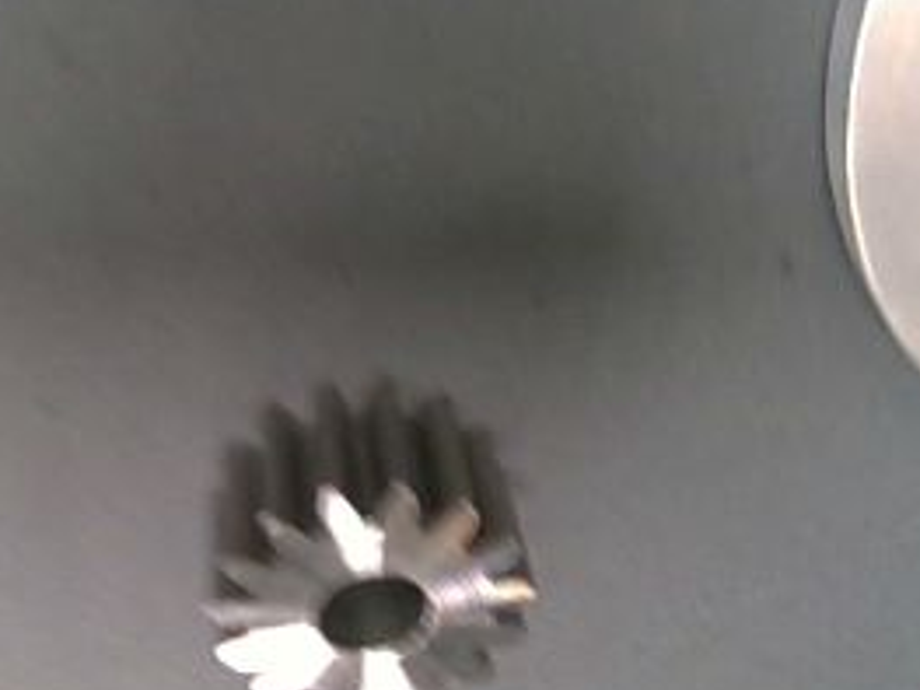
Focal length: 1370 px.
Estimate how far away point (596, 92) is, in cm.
15.8
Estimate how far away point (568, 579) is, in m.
0.204
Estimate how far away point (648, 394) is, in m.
0.184
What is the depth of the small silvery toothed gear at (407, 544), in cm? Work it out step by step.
True span ≈ 3.9 cm
Opposite edges: (223, 590), (512, 518)
Apparent span = √((512 − 223)² + (590 − 518)²) = 298 px
Depth = focal length × true span / apparent span = 1370 × 3.9 / 298 = 17.9 cm
